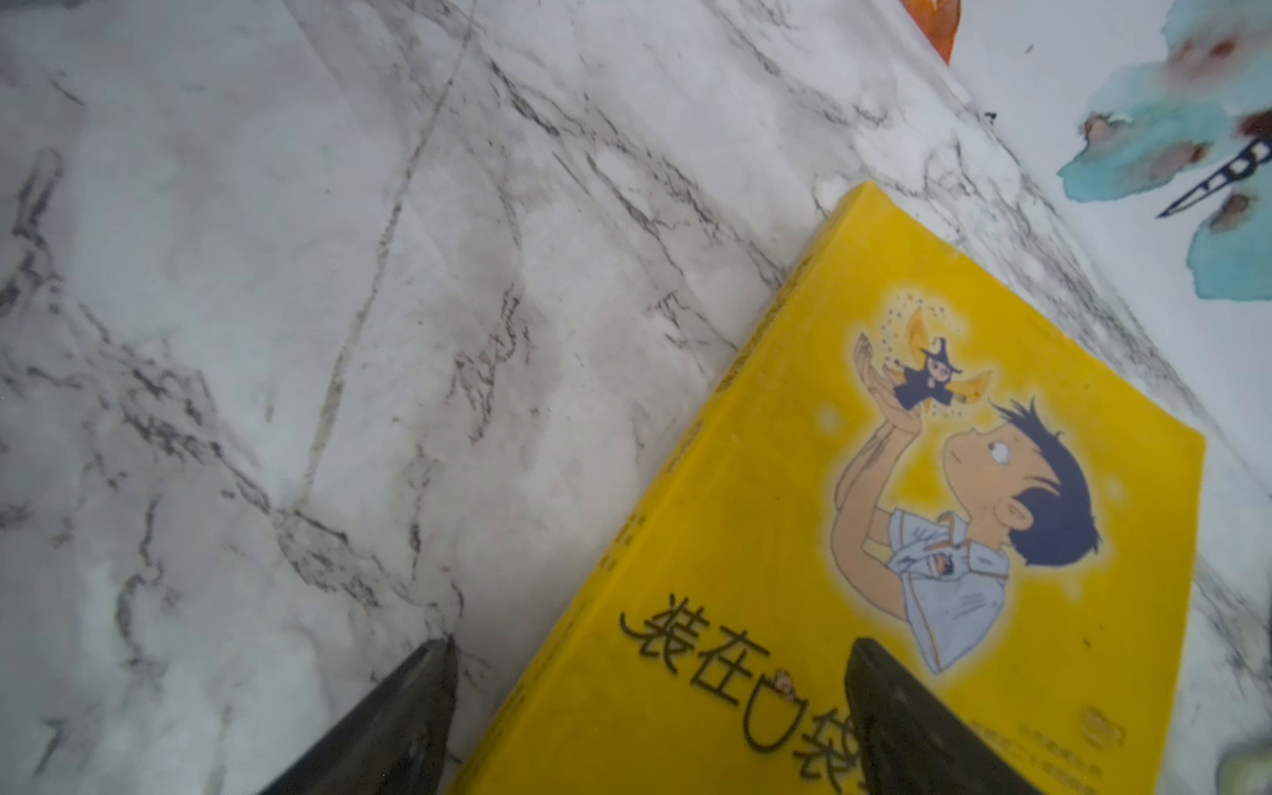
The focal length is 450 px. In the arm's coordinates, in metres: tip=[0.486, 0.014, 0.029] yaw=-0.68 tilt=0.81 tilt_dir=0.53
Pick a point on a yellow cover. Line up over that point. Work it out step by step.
Yellow cover: at (792, 482)
Going straight down, the gripper lands at: (638, 652)
Offset right in the picture ≈ 0.040 m
Offset up in the picture ≈ 0.035 m
Picture right, in the arm's axes = (cos(yaw), sin(yaw)) = (cos(-0.68), sin(-0.68)) = (0.778, -0.629)
Picture up, in the arm's axes = (-sin(yaw), cos(yaw)) = (0.629, 0.778)
Move = offset right * picture right + offset up * picture up = 0.040 * (0.778, -0.629) + 0.035 * (0.629, 0.778) = (0.053, 0.002) m
New position = tip + move = (0.486, 0.014) + (0.053, 0.002) = (0.539, 0.016) m
Length of the move = sqrt(0.053^2 + 0.002^2) = 0.053 m
Lined up already (within 0.02 m)? 0.053 >= 0.02, so no
